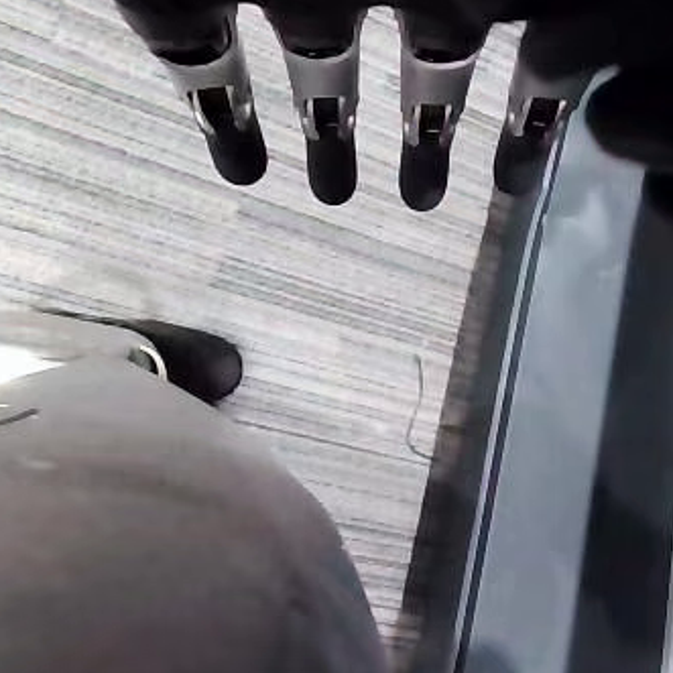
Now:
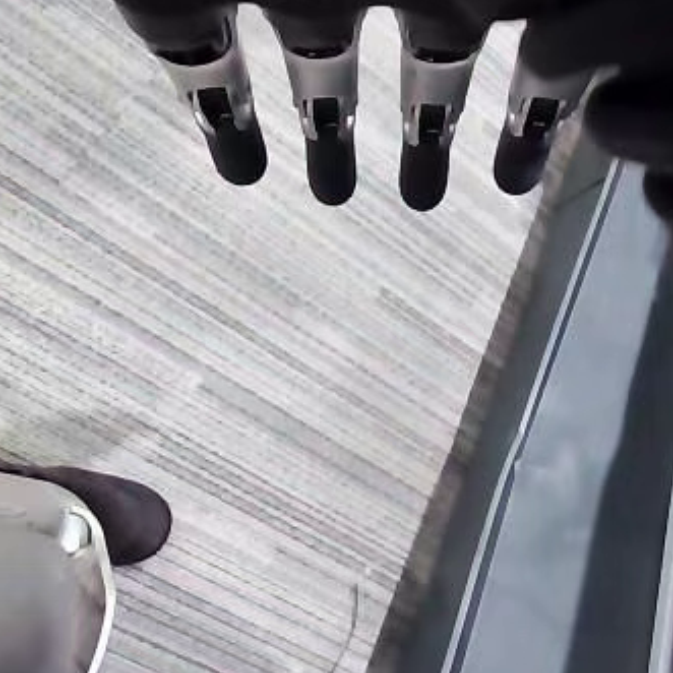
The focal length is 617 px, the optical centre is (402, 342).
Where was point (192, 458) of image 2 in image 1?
[249, 277]
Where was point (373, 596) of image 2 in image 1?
[434, 362]
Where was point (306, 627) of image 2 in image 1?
[380, 395]
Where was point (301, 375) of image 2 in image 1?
hidden
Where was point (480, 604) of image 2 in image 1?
[523, 347]
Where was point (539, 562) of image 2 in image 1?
[574, 303]
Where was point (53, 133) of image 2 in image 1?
out of view
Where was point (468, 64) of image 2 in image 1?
on the gripper
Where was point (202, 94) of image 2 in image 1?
on the gripper
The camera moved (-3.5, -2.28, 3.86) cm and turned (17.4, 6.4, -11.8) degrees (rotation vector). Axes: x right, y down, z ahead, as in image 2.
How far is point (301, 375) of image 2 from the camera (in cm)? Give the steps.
Match in image 1: hidden, so can't triangulate
Depth ~ 60.7 cm
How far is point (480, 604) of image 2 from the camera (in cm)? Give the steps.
Match in image 1: (523, 347)
Lens distortion: small
With the camera's turn undone = (523, 347) rotated by (-17.4, -6.4, 11.8) degrees = (434, 557)
Disparity in y = 557 - 604 = -47 px
Pixels from centre = 557 - 342 = 215 px
Depth = (focal length * move down - pixels from centre * move ahead) / disparity = (617 * (-2.28) - 215 * 3.86) / (-47) = (-1406.76 - 829.9) / (-47) = -2236.66 / (-47) = 47.6 cm
